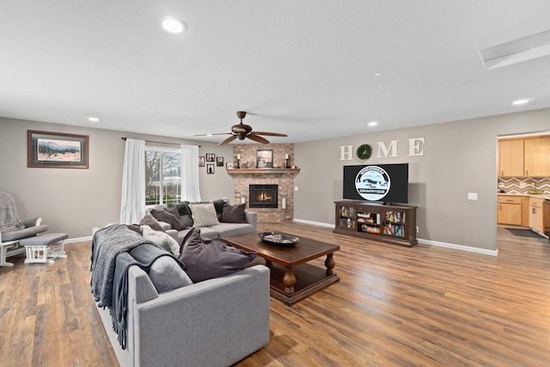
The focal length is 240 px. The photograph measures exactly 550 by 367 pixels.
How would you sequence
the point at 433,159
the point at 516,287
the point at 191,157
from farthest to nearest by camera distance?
1. the point at 191,157
2. the point at 433,159
3. the point at 516,287

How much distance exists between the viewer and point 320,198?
6.97 m

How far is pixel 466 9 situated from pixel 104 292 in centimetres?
313

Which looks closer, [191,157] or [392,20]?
[392,20]

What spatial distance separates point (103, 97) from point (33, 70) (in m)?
0.82

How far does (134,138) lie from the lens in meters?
5.77

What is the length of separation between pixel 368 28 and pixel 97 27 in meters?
2.02

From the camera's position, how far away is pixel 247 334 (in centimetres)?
180

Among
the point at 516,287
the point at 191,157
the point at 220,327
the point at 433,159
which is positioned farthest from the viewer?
the point at 191,157

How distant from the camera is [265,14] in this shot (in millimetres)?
1661

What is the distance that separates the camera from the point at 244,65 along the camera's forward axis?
2422 mm

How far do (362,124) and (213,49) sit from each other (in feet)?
12.0

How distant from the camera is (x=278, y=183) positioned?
7.66 metres

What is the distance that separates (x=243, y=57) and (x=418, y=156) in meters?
4.47

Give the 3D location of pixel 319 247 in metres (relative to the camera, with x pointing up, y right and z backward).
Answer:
(-0.84, 0.58, -3.19)

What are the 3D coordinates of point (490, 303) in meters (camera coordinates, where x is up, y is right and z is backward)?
(-1.30, 2.33, -2.62)

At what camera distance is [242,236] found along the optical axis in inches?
151

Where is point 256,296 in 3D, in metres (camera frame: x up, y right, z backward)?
(-0.86, -0.14, -1.86)

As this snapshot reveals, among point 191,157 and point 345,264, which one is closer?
point 345,264

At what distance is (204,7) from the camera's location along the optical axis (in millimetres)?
1594

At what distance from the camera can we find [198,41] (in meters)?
2.00

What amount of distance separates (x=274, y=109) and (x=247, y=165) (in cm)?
376
